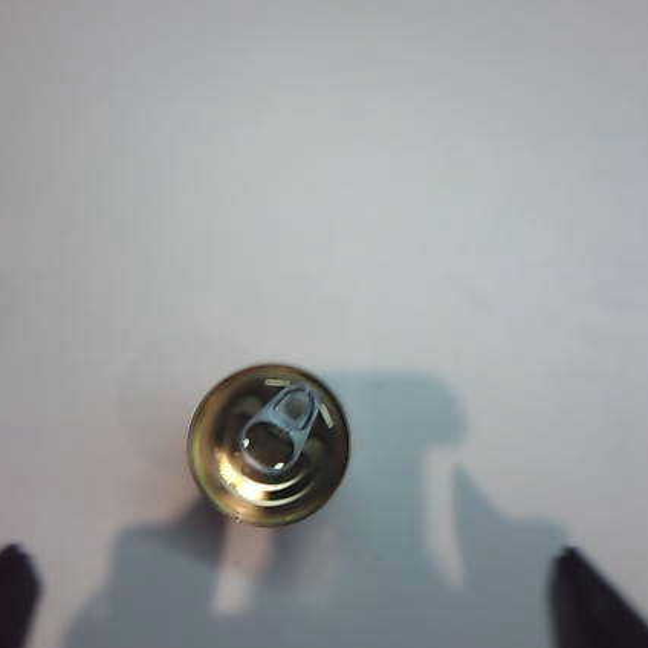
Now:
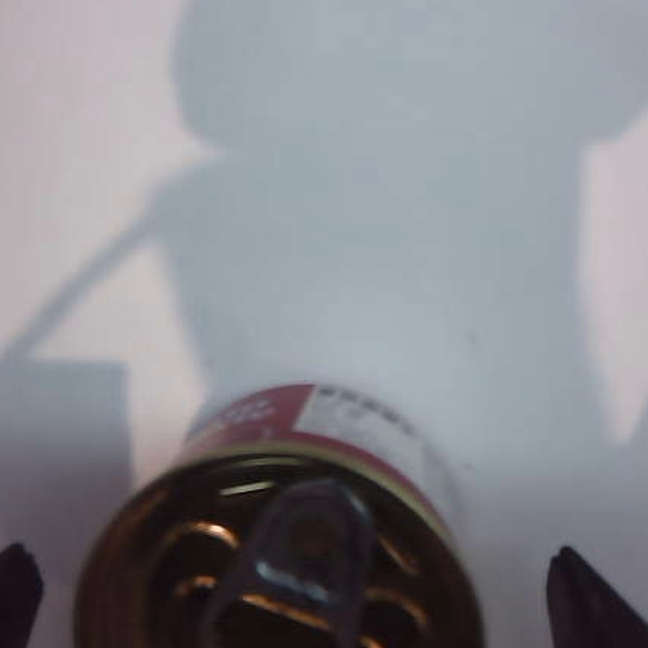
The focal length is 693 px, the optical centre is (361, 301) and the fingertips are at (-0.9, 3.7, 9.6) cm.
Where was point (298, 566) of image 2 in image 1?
[286, 415]
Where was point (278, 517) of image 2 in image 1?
[283, 396]
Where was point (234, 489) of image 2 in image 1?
[268, 382]
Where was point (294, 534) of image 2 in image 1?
[288, 403]
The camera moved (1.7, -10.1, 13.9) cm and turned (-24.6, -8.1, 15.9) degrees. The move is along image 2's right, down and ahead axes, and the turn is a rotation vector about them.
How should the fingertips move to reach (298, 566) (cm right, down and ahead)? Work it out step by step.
In image 1: (286, 415)
Lens distortion: small
With the camera's turn undone = (286, 415) rotated by (24.6, 8.1, -15.9) degrees = (376, 118)
Shift in y = 118 − 566 = -448 px
Pixels from centre = 118 − 301 = -183 px
Depth = (focal length × move down − pixels from centre × move ahead) ÷ shift = (693 × (-10.1) − (-183) × 13.9) ÷ (-448) = (-6999.3 − (-2543.7)) ÷ (-448) = -4455.6 ÷ (-448) = 9.9 cm
Right of the camera = (x − centre x) × depth ÷ focal length = (298 − 361) × 9.9 ÷ 693 = -0.9 cm
Down from the camera = (y − centre y) × depth ÷ focal length = (566 − 301) × 9.9 ÷ 693 = 3.8 cm
From the fingertips = (right, down, depth) − fingertips = (-0.9, 3.8, 9.9) − (-0.9, 3.7, 9.6) = (0.0, 0.1, 0.3) cm
If I closed now, would that point be between the fingertips? yes
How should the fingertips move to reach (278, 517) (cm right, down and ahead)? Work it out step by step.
In image 1: (283, 396)
Lens distortion: small
With the camera's turn undone = (283, 396) rotated by (24.6, 8.1, -15.9) degrees = (368, 100)
Shift in y = 100 − 517 = -417 px
Pixels from centre = 100 − 301 = -201 px
Depth = (focal length × move down − pixels from centre × move ahead) ÷ shift = (693 × (-10.1) − (-201) × 13.9) ÷ (-417) = (-6999.3 − (-2793.9)) ÷ (-417) = -4205.4 ÷ (-417) = 10.1 cm
Right of the camera = (x − centre x) × depth ÷ focal length = (278 − 361) × 10.1 ÷ 693 = -1.2 cm
Down from the camera = (y − centre y) × depth ÷ focal length = (517 − 301) × 10.1 ÷ 693 = 3.1 cm
From the fingertips = (right, down, depth) − fingertips = (-1.2, 3.1, 10.1) − (-0.9, 3.7, 9.6) = (-0.3, -0.6, 0.5) cm
If I closed now, would that point be between the fingertips? maybe
